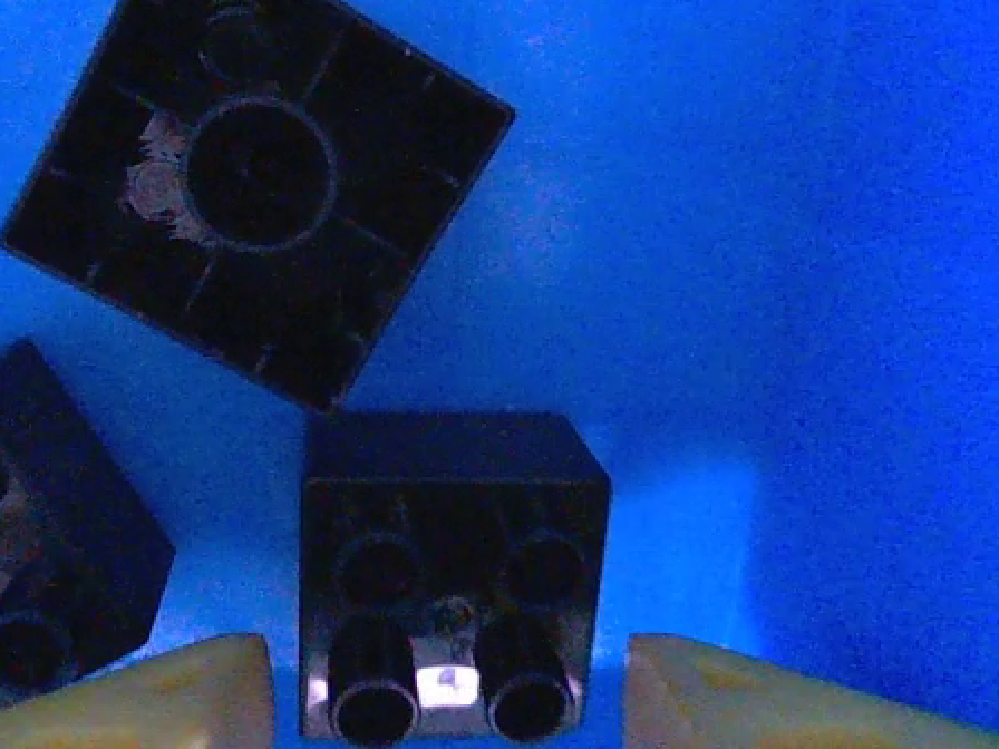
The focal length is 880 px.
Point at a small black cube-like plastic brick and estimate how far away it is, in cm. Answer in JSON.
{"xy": [453, 569], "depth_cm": 9.2}
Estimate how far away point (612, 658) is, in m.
0.118
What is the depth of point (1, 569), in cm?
8.6
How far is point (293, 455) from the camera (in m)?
0.105
